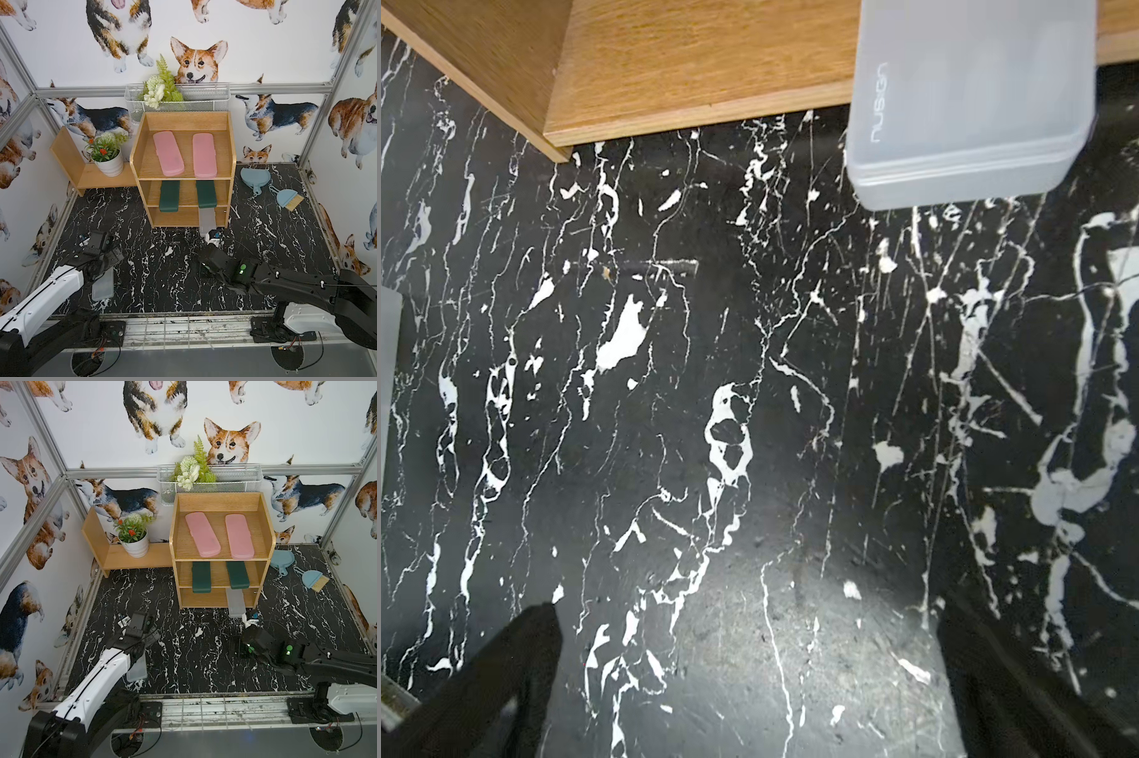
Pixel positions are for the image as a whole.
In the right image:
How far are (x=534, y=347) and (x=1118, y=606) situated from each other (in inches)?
11.84

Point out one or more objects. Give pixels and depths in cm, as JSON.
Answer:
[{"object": "frosted pencil case", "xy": [970, 106], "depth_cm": 14.2}]

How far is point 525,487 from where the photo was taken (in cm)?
24.8

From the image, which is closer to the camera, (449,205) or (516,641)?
(516,641)

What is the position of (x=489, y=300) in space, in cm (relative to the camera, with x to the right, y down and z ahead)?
(-19.0, -5.1, 29.1)

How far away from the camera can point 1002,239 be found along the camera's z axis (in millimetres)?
171

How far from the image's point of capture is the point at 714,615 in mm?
189

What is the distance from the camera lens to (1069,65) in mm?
132

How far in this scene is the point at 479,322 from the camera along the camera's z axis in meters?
0.291

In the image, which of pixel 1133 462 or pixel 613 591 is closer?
pixel 1133 462

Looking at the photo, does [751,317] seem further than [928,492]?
Yes

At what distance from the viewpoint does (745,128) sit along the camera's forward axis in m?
0.230

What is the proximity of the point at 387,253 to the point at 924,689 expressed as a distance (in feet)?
1.562

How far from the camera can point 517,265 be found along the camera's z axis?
28.6 cm

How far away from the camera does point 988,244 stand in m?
0.173

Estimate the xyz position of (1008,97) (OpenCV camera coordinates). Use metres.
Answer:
(0.078, -0.083, 0.138)

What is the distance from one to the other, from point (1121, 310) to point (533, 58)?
0.320 m

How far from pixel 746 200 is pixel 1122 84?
0.507 ft
